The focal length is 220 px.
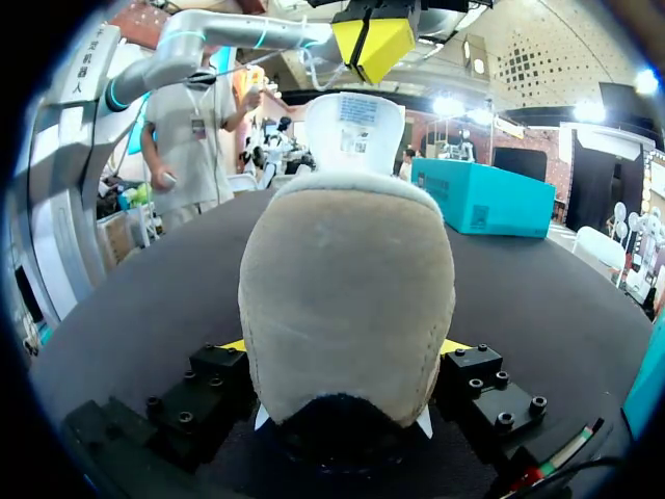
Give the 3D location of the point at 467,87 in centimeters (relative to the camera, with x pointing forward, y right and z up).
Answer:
(396.1, 328.2, 458.4)

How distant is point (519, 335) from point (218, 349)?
0.735 feet

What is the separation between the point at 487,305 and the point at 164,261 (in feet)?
1.456

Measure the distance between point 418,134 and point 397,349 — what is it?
6066 mm

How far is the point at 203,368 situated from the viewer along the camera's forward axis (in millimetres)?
63

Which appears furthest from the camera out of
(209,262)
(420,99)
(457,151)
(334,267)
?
(420,99)

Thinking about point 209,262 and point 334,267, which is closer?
point 334,267

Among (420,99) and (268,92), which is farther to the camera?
(420,99)

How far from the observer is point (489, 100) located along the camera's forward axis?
12.725 feet

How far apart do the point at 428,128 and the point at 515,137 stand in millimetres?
2514

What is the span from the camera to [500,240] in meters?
0.362

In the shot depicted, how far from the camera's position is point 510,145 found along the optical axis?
4003 mm

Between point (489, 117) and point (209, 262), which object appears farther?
point (489, 117)

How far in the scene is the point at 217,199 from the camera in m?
0.892

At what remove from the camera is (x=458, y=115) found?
4.440 metres

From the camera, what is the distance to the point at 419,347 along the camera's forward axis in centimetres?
5.6

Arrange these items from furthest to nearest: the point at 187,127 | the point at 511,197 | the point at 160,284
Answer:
1. the point at 187,127
2. the point at 511,197
3. the point at 160,284

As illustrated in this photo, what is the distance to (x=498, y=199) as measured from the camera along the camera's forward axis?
1.161 ft

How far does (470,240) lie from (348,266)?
0.380m

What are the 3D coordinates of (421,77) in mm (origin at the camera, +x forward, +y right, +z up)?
(4183, 2008, 4806)

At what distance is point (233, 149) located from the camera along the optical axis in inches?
145.84

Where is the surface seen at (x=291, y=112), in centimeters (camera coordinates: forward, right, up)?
(536.9, -164.9, 426.0)

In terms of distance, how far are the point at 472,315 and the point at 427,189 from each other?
1.455ft
